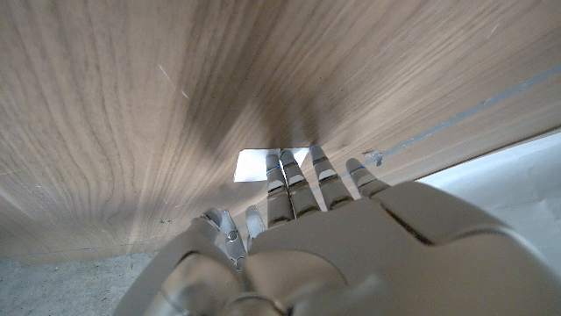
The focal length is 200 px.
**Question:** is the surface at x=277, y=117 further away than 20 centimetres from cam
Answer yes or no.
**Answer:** No.

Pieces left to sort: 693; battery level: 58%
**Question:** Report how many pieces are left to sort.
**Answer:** There are 693 pieces left to sort.

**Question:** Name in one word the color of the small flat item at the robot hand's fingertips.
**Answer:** White

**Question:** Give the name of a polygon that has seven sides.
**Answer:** A heptagon

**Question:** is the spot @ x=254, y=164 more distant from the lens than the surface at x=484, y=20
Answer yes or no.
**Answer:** Yes.

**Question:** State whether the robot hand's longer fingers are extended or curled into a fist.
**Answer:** Extended

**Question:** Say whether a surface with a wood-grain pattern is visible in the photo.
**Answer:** Yes, a surface with a wood-grain pattern is visible.

